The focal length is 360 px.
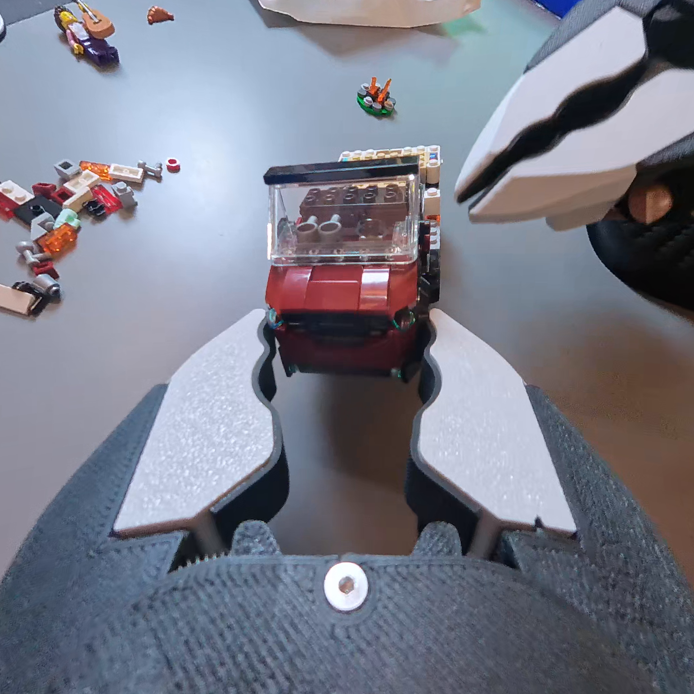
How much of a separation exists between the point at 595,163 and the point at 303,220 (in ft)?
0.354

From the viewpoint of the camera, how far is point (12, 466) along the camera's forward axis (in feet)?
0.466

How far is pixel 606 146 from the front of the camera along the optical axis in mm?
129

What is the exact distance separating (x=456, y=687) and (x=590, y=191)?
15.4cm

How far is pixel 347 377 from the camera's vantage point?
0.632 ft

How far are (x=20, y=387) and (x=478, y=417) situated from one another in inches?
7.14

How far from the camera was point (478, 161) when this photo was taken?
0.147 meters

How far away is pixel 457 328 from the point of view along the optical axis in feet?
0.375

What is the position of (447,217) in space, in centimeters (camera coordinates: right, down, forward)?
(7.4, -9.6, 26.4)

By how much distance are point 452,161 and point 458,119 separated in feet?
0.204

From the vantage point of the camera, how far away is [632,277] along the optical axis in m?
0.277

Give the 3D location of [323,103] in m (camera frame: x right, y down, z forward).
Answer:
(-0.019, -0.195, 0.284)

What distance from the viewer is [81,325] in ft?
0.556

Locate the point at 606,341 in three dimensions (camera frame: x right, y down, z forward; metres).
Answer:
(0.180, -0.004, 0.251)

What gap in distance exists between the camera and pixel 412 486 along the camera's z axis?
76 mm

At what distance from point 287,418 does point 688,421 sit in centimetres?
26.1

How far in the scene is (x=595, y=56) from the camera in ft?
0.452

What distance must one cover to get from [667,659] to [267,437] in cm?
6.9
